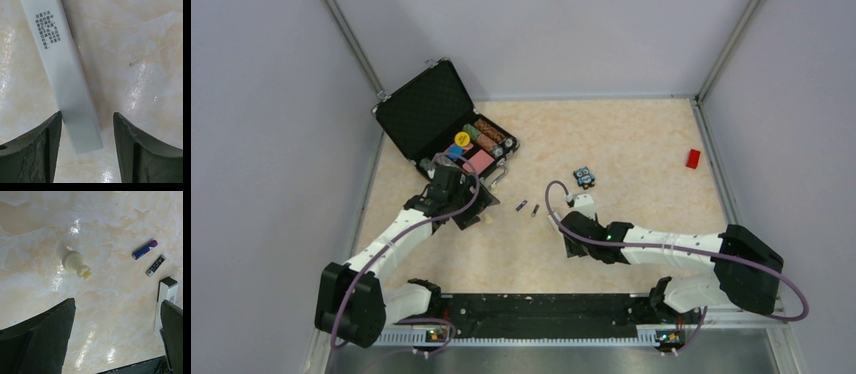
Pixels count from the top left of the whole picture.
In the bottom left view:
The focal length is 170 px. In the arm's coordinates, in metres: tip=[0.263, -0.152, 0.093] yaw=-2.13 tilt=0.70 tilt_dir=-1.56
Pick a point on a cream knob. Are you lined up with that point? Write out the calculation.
Cream knob: pixel (76, 263)
Where the gripper would land if it went straight down: (79, 271)
Offset right in the image ≈ -0.008 m
Offset up in the image ≈ 0.019 m
Image right, in the arm's axes = (cos(yaw), sin(yaw)) = (cos(-2.13), sin(-2.13)) = (-0.531, -0.848)
Image up, in the arm's axes = (-sin(yaw), cos(yaw)) = (0.848, -0.531)
Move = offset right * image right + offset up * image up = -0.008 * (-0.531, -0.848) + 0.019 * (0.848, -0.531) = (0.020, -0.003) m
New position = tip + move = (0.263, -0.152) + (0.020, -0.003) = (0.283, -0.155) m
Length of the move = sqrt(0.020^2 + (-0.003)^2) = 0.02022 m
Lined up (within 0.02 m)? 0.02022 >= 0.02, so no
